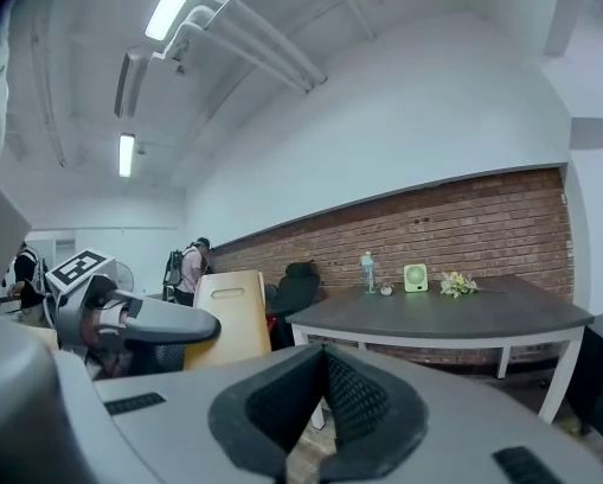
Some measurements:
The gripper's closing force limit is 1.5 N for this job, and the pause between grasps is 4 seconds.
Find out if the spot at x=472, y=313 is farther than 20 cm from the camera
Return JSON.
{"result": true}
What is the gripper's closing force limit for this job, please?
1.5 N
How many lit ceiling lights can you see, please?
There are two lit ceiling lights.
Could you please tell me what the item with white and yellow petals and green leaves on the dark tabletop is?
It is a small bunch of flowers.
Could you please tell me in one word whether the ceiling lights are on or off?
On
